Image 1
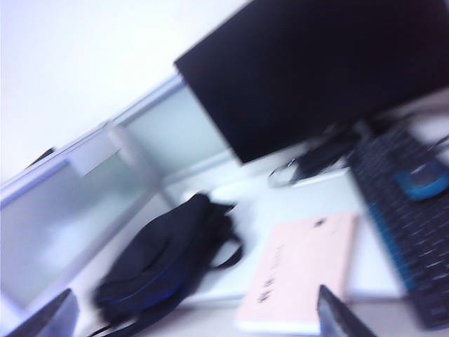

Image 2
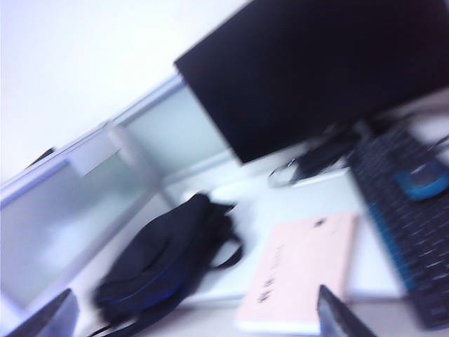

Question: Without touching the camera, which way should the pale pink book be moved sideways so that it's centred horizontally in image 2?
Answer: Left

